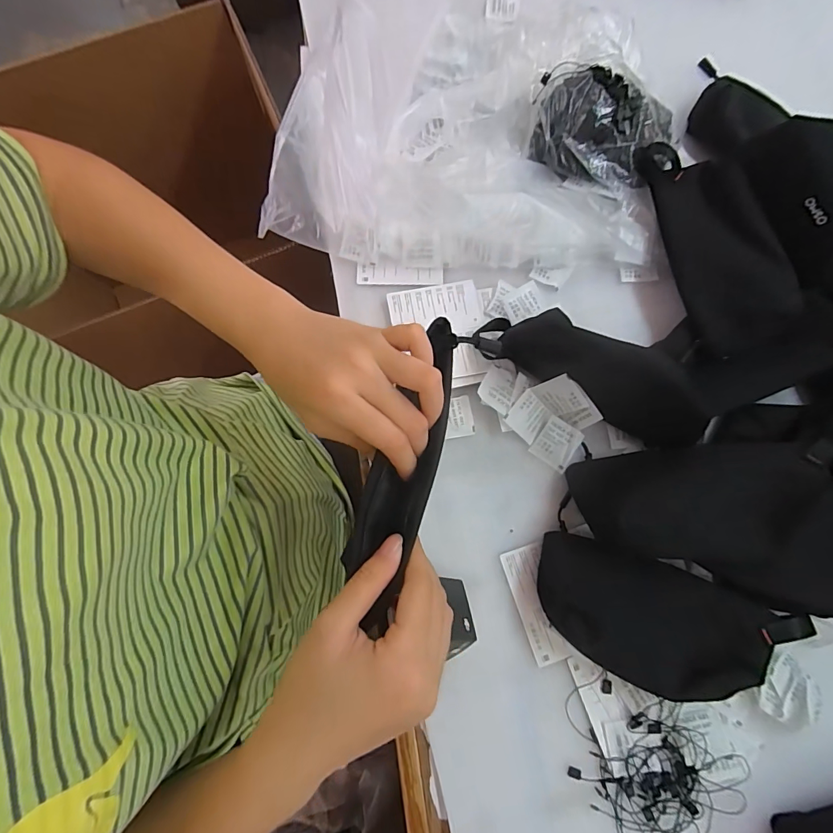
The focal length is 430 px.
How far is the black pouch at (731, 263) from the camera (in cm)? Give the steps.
Edge pixels: (660, 143), (735, 355)
Physical size ≈ 21.0 cm
Apparent size = √((735 − 660)² + (355 − 143)²) = 225 px
Distance from the camera = focal length × physical size / apparent size = 430 × 21.0 / 225 = 40.1 cm
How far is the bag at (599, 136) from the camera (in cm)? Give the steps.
Edge pixels: (531, 131), (671, 131)
Physical size ≈ 14.4 cm
Apparent size = 671 − 531 = 140 px
Distance from the camera = focal length × physical size / apparent size = 430 × 14.4 / 140 = 44.2 cm
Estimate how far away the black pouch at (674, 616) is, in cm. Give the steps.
Edge pixels: (545, 534), (811, 636)
Physical size ≈ 23.7 cm
Apparent size = √((811 − 545)² + (636 − 534)²) = 285 px
Distance from the camera = focal length × physical size / apparent size = 430 × 23.7 / 285 = 35.8 cm
